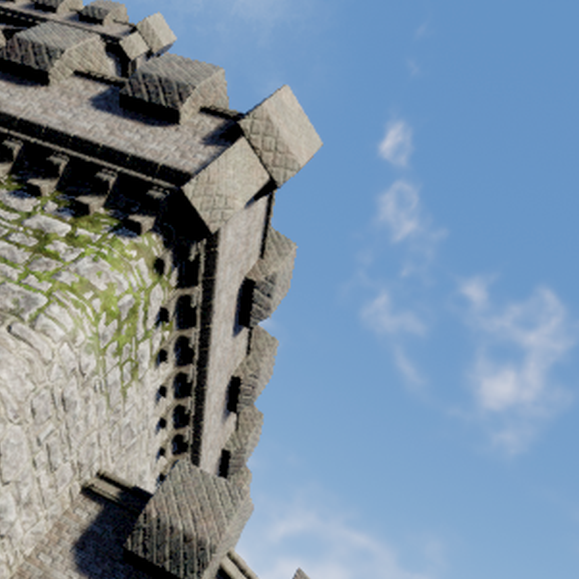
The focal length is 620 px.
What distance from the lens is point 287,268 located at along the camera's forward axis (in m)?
14.4

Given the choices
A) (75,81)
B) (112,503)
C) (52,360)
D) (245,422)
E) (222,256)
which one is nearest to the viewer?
(52,360)

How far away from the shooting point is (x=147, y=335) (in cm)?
1045

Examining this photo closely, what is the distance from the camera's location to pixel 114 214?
33.5 ft

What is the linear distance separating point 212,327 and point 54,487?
4539 millimetres

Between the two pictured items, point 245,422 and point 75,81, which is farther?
point 245,422

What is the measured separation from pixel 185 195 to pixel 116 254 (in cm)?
153

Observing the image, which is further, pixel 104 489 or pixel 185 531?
pixel 104 489

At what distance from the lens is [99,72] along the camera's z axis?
1350 centimetres

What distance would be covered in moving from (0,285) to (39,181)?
8.73 feet

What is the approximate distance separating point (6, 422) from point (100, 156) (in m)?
5.31

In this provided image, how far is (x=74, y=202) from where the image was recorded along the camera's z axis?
1031cm

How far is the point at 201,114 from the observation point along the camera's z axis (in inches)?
490

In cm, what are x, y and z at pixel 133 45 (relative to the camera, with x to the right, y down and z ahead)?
(-703, -1047, 2821)

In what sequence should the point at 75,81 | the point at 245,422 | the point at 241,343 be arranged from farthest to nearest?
the point at 245,422
the point at 241,343
the point at 75,81

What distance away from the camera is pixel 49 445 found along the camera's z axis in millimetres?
8395

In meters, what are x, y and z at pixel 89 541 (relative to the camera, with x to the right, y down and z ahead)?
(-3.27, 4.11, 9.23)

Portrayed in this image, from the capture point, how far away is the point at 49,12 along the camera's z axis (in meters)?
29.8

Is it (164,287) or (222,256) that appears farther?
(222,256)

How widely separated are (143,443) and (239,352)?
3843 mm

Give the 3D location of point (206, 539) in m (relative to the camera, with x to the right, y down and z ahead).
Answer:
(-1.29, 3.87, 8.96)

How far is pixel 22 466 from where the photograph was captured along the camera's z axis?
787 cm

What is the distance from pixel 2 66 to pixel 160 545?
33.2ft
